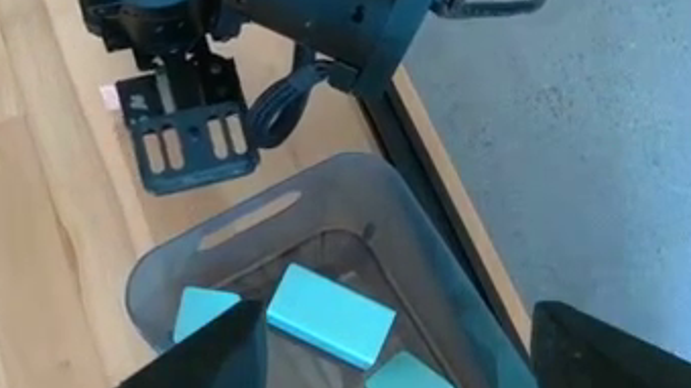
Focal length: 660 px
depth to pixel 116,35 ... 29.0cm
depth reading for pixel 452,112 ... 136.3cm
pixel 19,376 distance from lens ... 34.2cm
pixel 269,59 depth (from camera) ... 43.3cm
